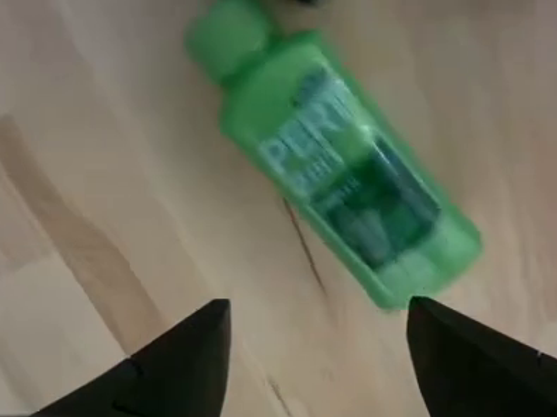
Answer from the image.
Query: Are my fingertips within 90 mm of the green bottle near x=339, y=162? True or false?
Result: True
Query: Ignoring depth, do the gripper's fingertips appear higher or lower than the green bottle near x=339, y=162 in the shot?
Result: Lower
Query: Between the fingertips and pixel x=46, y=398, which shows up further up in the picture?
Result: The fingertips
